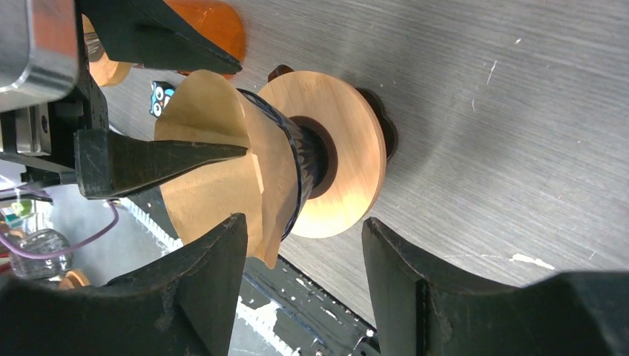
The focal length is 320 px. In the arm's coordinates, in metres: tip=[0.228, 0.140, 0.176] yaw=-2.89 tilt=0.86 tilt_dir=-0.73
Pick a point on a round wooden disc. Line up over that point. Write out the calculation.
Round wooden disc: at (308, 94)
Going straight down, the gripper lands at: (364, 192)
Error right in the picture: about -0.042 m
Error up in the picture: about 0.063 m
Picture right, in the arm's axes = (cos(yaw), sin(yaw)) = (cos(-2.89), sin(-2.89)) = (-0.969, -0.249)
Picture up, in the arm's axes = (-sin(yaw), cos(yaw)) = (0.249, -0.969)
Move = error right * picture right + error up * picture up = -0.042 * (-0.969, -0.249) + 0.063 * (0.249, -0.969) = (0.056, -0.051) m
Goal = tip + move = (0.228, 0.140) + (0.056, -0.051) = (0.284, 0.089) m
Length of the move = sqrt(0.056^2 + (-0.051)^2) = 0.076 m
Lined up already (within 0.02 m)? 0.076 >= 0.02, so no
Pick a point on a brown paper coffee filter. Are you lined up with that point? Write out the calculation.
Brown paper coffee filter: at (245, 185)
Going straight down, the gripper lands at: (364, 192)
Error right in the picture: about -0.067 m
Error up in the picture: about 0.004 m
Picture right, in the arm's axes = (cos(yaw), sin(yaw)) = (cos(-2.89), sin(-2.89)) = (-0.969, -0.249)
Picture up, in the arm's axes = (-sin(yaw), cos(yaw)) = (0.249, -0.969)
Move = error right * picture right + error up * picture up = -0.067 * (-0.969, -0.249) + 0.004 * (0.249, -0.969) = (0.066, 0.013) m
Goal = tip + move = (0.228, 0.140) + (0.066, 0.013) = (0.294, 0.153) m
Length of the move = sqrt(0.066^2 + 0.013^2) = 0.067 m
Lined up (within 0.02 m)? 0.067 >= 0.02, so no
